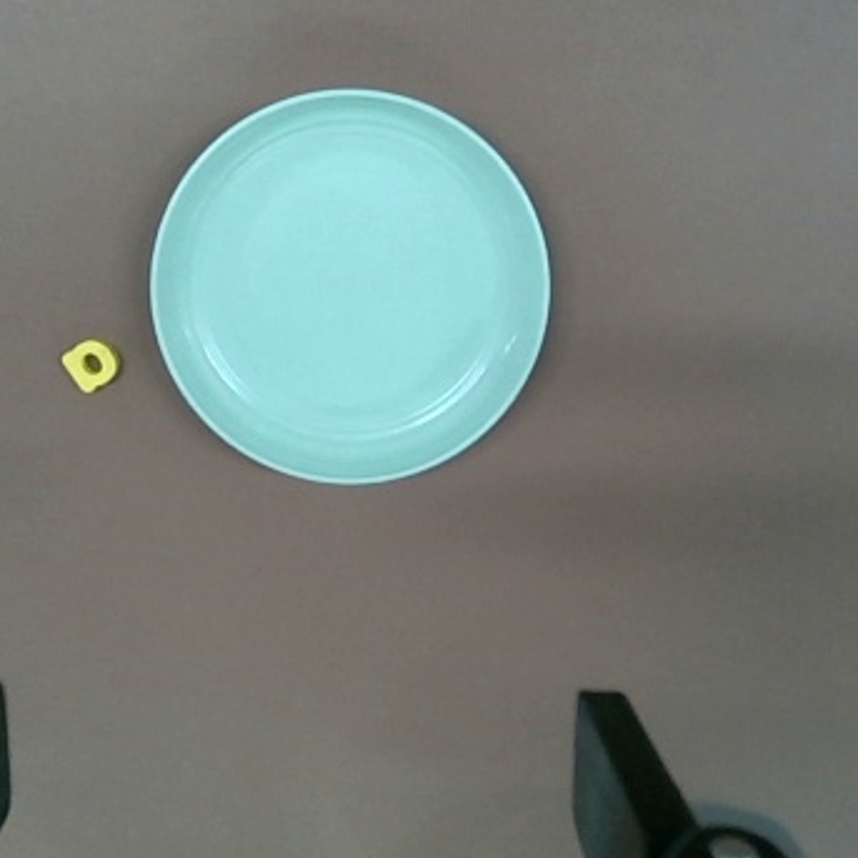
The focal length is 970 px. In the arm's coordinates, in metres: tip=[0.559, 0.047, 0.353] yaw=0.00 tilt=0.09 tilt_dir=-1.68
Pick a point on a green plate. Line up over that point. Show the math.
Green plate: pixel (351, 286)
Spot straight below the gripper: (343, 333)
Gap right in the picture ≈ 0.005 m
Gap up in the picture ≈ 0.025 m
Picture right, in the arm's axes = (cos(yaw), sin(yaw)) = (cos(0.00), sin(0.00)) = (1.000, 0.000)
Picture up, in the arm's axes = (-sin(yaw), cos(yaw)) = (0.000, 1.000)
Move = gap right × picture right + gap up × picture up = 0.005 × (1.000, 0.000) + 0.025 × (0.000, 1.000) = (0.005, 0.025) m
Goal = tip + move = (0.559, 0.047) + (0.005, 0.025) = (0.564, 0.072) m
Distance to move = √(0.005² + 0.025²) = 0.025 m
Lined up before moving (within 0.02 m)? 0.025 ≥ 0.02, so no
